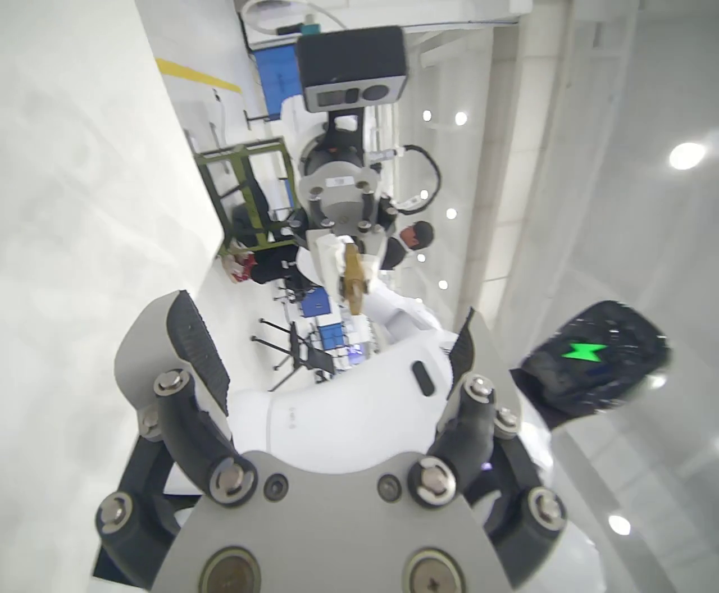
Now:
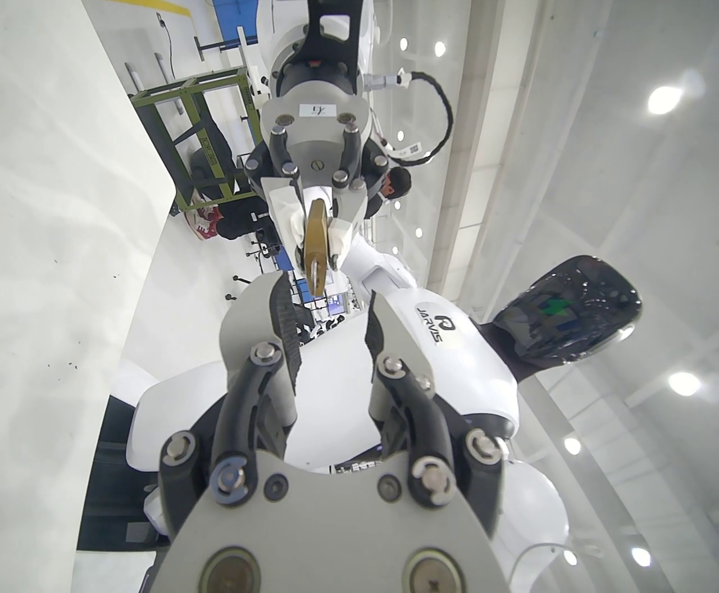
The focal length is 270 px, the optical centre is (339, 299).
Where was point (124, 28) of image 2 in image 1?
[186, 100]
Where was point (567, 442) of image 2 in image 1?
[613, 521]
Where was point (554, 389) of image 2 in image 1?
[597, 459]
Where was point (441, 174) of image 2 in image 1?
[464, 229]
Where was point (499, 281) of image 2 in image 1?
[529, 335]
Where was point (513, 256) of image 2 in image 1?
[543, 310]
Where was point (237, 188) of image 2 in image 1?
[271, 238]
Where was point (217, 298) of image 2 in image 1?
[243, 339]
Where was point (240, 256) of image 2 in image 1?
[267, 301]
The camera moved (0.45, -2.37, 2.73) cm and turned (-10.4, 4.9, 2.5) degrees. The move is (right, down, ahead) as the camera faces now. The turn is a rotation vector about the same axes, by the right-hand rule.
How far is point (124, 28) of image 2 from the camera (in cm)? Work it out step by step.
Match in image 1: (186, 100)
Lens distortion: too large to triangulate
Depth ≈ 157.9 cm
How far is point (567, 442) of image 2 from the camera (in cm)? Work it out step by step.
Match in image 1: (613, 521)
Lens distortion: too large to triangulate
Depth ≈ 343.4 cm
